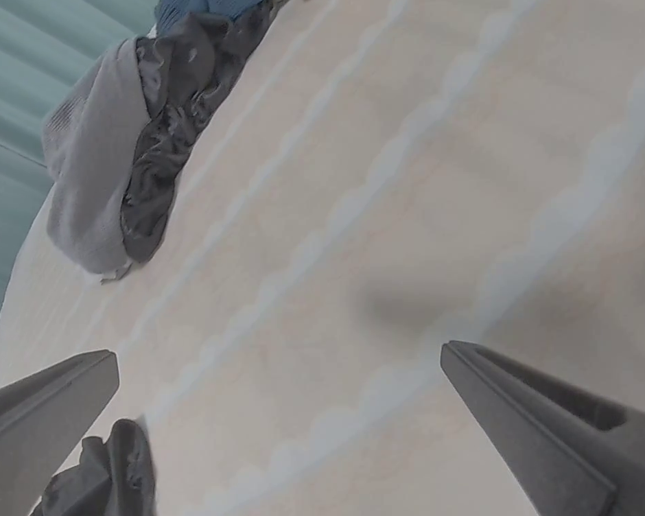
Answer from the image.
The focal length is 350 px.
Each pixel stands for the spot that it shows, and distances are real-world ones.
<question>Checking: how far is the spot at (33, 305) from the spot at (311, 84)?</question>
<answer>77.0 cm.</answer>
<question>distance from camera to the spot at (351, 301)?</question>
<answer>15.7 cm.</answer>
<question>Next, the distance between the spot at (361, 221) and the spot at (456, 396).</question>
<answer>8.3 cm.</answer>
